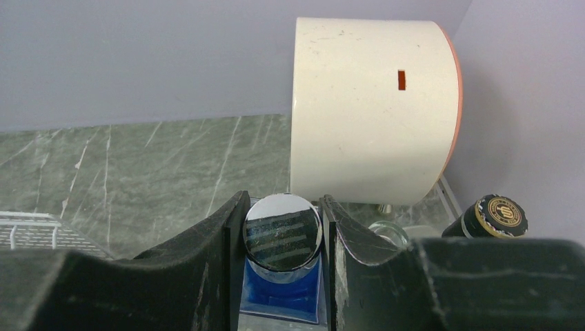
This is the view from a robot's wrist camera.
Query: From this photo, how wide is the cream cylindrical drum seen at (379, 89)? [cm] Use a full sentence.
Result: The real width of the cream cylindrical drum seen at (379, 89) is roughly 16.6 cm.
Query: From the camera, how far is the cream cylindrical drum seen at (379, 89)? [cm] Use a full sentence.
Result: Seen from the camera, the cream cylindrical drum seen at (379, 89) lies at a depth of 29.5 cm.
